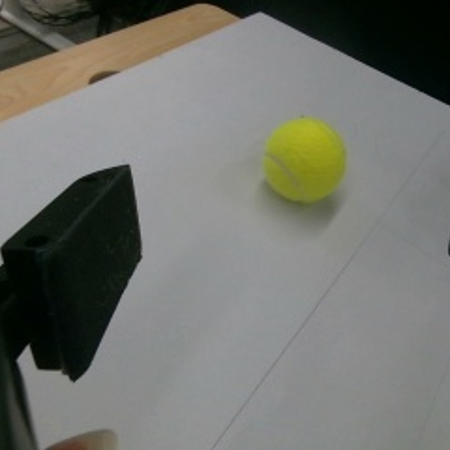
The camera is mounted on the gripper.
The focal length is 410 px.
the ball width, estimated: 2.5 inches.
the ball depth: 11.6 inches.
